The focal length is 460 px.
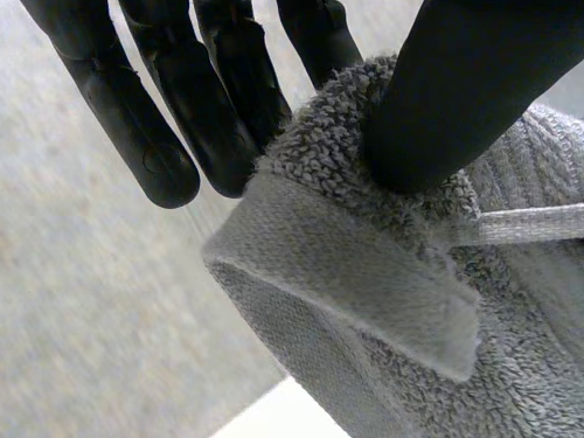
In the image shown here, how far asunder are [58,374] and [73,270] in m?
0.140

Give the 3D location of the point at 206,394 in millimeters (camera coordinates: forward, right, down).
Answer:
(711, -132, 269)

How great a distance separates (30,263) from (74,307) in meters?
0.082

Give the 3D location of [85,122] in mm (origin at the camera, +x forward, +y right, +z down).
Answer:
(617, -282, -133)

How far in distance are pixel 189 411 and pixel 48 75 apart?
1.706 feet

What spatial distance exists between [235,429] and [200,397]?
0.073 meters

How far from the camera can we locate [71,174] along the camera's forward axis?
0.616 m

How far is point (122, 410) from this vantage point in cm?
65.4

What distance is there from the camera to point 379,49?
0.794 m

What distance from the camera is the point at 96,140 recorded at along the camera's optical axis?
62.5 cm

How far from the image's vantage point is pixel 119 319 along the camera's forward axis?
65.2 centimetres

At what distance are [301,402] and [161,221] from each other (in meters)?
0.350

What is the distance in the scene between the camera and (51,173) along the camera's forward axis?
23.85 inches

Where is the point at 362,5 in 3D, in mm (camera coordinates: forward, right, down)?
(771, 122, -367)

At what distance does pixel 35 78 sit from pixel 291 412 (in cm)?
59.5

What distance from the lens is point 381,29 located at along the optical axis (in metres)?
0.794

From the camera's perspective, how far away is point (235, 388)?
733 mm

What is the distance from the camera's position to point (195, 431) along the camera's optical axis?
704 mm
